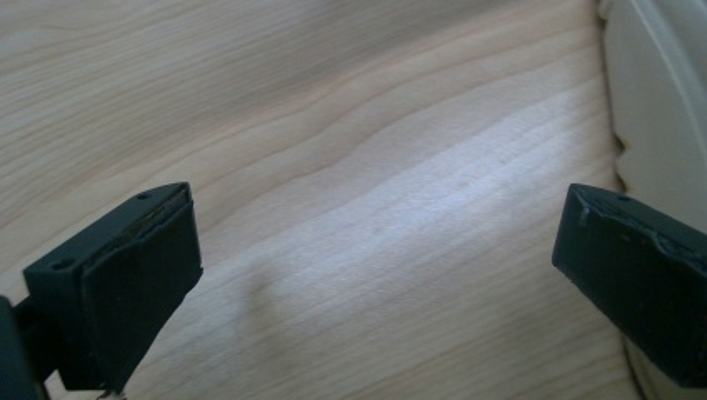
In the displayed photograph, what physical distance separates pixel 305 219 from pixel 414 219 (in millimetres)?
37

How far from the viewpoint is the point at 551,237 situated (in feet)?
0.379

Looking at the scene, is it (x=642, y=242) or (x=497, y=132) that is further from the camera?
(x=497, y=132)

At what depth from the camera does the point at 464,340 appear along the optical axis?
10.6cm

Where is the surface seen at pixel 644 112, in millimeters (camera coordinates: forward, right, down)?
(128, 105, -31)

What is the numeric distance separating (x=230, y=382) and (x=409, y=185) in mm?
83

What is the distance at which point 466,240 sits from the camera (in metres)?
0.117

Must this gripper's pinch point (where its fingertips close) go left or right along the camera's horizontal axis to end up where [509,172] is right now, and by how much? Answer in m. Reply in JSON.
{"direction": "right", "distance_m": 0.044}

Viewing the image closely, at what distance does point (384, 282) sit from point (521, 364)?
4.5cm

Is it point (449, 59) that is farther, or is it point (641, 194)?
point (449, 59)

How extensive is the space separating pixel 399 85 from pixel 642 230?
99 mm

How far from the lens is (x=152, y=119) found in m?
0.144

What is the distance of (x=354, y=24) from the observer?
15.7 cm

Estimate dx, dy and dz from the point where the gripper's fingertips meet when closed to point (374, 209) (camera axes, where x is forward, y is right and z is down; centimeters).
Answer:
(1.1, -0.3, -0.3)

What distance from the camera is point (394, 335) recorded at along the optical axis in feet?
0.353

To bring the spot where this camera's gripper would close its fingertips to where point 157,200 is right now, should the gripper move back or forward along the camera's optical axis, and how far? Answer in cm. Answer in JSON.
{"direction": "back", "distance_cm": 3.6}

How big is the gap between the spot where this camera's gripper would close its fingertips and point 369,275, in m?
0.019

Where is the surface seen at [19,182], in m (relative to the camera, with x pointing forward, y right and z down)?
(0.135, -0.126, -0.006)

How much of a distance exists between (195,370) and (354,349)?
4.8 cm

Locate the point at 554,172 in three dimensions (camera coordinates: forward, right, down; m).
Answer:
(0.125, 0.070, -0.009)

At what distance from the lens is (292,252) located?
11.9 centimetres

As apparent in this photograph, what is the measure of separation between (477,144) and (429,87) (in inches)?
1.20

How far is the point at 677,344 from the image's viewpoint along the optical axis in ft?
0.202

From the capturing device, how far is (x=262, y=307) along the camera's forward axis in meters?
0.113

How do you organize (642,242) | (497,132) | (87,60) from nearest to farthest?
(642,242), (497,132), (87,60)

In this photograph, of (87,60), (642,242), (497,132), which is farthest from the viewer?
(87,60)

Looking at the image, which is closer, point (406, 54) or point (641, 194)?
point (641, 194)
